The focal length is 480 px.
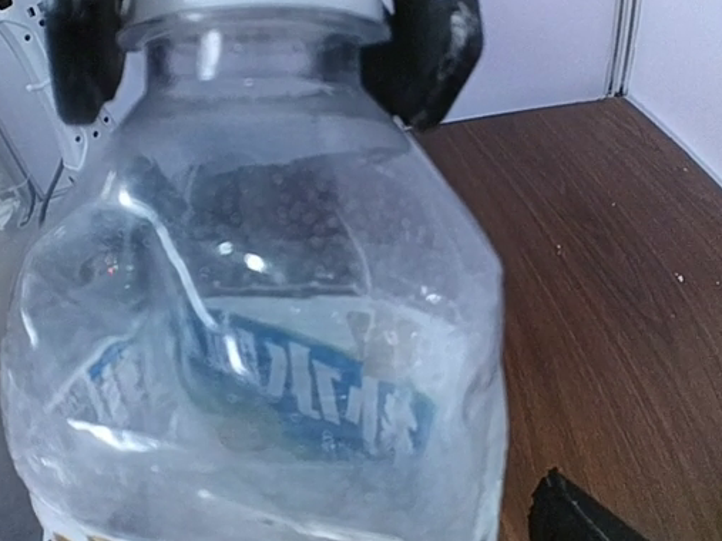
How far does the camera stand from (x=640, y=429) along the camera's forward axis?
0.34m

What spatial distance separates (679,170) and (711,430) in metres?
0.38

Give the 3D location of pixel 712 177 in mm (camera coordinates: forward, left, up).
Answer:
(543, -492, 124)

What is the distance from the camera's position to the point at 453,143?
0.64 metres

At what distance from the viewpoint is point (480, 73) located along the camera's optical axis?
67.9 centimetres

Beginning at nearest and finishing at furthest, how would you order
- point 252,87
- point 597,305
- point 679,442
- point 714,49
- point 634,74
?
point 252,87, point 679,442, point 597,305, point 714,49, point 634,74

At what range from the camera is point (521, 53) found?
66.7 cm

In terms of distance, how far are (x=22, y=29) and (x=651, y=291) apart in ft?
2.10

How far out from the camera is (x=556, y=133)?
2.078 ft

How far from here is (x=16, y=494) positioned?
0.34 metres

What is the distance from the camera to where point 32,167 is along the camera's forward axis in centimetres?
62.2

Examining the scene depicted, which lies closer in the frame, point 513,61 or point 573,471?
point 573,471

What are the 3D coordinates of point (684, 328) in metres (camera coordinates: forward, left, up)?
(0.399, -0.316, -0.058)

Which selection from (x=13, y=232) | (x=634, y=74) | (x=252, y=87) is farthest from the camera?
(x=634, y=74)

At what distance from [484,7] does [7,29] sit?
594 millimetres

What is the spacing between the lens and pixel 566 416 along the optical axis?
36.4cm

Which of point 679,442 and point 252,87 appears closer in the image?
point 252,87

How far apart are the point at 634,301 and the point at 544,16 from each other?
0.46 metres

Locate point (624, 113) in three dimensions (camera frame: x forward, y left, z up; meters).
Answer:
(0.659, -0.419, 0.243)

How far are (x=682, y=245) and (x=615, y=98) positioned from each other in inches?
13.43

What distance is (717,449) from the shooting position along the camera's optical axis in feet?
1.03

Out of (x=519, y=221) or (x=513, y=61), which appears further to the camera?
(x=513, y=61)

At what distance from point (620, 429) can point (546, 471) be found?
0.247 feet
